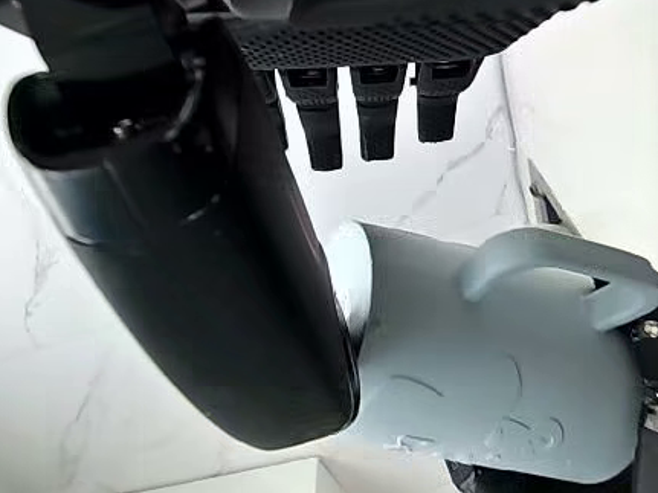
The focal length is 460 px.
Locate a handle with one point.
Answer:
(553, 252)

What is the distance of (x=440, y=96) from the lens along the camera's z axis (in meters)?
0.151

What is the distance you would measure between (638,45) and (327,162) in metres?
0.268

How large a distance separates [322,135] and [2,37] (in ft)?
2.411

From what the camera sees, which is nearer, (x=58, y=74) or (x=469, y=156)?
(x=58, y=74)

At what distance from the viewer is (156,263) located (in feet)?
0.212

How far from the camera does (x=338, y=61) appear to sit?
0.301 feet

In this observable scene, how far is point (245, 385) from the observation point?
0.085 metres

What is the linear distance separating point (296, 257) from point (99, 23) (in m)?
0.041

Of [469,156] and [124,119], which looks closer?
[124,119]

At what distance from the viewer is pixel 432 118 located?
16.1cm

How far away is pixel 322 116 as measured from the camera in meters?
0.161

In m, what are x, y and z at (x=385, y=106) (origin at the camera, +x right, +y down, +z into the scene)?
(0.020, -0.049, 0.158)

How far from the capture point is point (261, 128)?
64 millimetres

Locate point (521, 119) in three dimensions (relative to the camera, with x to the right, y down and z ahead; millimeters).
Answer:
(289, -192, 677)

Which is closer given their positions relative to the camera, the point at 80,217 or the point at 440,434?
the point at 80,217

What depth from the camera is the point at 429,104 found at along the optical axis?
0.510ft
